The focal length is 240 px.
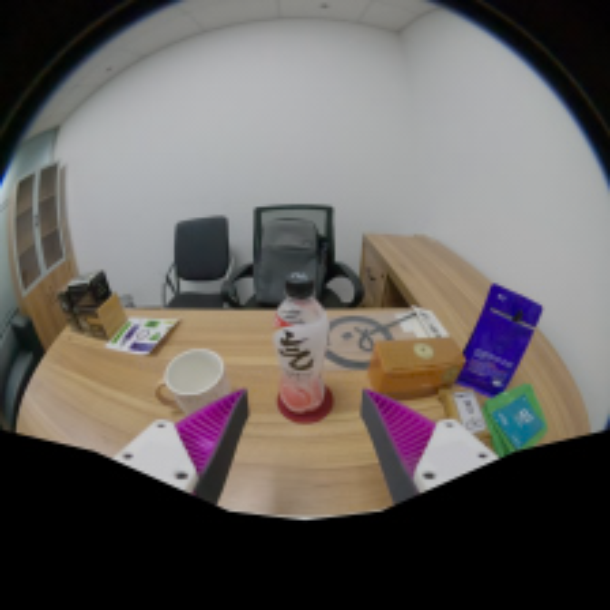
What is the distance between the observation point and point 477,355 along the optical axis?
0.331m

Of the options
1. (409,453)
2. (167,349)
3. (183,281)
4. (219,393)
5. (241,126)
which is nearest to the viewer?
(409,453)

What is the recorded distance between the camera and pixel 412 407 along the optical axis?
0.336 metres

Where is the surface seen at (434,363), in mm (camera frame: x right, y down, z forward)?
(195, 90, 315)

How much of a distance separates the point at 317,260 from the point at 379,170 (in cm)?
84.3

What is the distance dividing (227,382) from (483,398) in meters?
0.446

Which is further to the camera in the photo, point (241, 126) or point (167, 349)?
point (241, 126)

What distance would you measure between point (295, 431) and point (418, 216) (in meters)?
1.559

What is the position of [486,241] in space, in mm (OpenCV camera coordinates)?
(797, -279, 794)

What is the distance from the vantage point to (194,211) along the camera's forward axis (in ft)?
4.822

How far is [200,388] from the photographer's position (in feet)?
1.155

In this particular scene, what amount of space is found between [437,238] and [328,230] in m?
0.661

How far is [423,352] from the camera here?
13.25 inches

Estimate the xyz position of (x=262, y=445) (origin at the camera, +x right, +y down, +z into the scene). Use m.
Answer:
(-0.060, 0.198, 0.288)

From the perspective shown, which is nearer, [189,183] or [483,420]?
[483,420]

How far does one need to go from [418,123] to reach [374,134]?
0.346 m

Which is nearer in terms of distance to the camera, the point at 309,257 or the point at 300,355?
the point at 300,355

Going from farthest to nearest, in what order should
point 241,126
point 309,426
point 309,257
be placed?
point 241,126
point 309,257
point 309,426

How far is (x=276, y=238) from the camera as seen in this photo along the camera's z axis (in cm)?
110.8

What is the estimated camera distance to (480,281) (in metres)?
0.749

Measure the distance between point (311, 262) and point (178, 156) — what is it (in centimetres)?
125.7

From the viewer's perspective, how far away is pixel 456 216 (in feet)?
3.269

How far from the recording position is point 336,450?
28.1 centimetres
